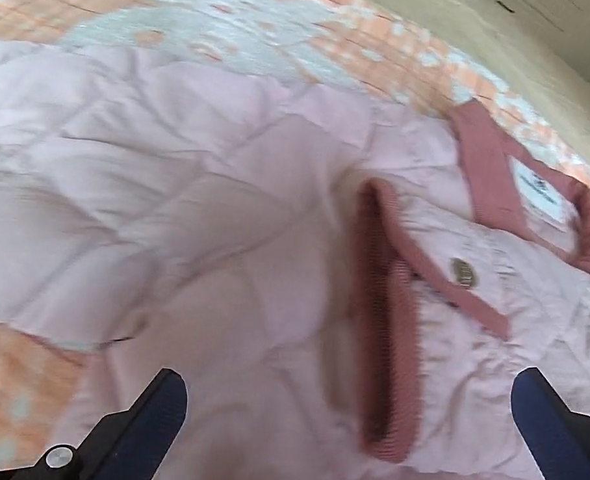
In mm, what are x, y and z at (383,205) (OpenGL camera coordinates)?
(43, 17, -191)

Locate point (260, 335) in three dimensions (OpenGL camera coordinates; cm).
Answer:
(-1.4, -3.9, -16.1)

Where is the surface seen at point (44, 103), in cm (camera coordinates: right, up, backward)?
(-13.4, 7.3, -17.3)

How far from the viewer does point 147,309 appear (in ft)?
0.495

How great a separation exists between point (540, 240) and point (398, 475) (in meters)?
0.267

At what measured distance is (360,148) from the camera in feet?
0.844

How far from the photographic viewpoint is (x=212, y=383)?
0.142m

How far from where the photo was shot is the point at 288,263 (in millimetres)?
185

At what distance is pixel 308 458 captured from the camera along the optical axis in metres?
0.141

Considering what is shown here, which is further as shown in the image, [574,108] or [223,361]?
[574,108]

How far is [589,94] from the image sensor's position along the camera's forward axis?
3.682ft

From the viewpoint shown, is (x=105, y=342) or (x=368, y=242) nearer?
(x=105, y=342)

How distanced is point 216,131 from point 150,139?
0.038 meters

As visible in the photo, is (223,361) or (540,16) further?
(540,16)

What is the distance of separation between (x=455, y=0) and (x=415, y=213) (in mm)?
1009

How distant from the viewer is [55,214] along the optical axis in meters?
0.141

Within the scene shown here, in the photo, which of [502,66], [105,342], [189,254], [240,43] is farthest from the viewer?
[502,66]

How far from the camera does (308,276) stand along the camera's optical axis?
186 millimetres

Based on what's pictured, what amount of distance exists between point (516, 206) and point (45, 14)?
43.3cm

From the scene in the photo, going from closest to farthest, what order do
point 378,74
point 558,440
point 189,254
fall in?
point 558,440 → point 189,254 → point 378,74

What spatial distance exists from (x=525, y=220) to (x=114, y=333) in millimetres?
306

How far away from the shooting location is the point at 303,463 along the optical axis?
0.139 metres
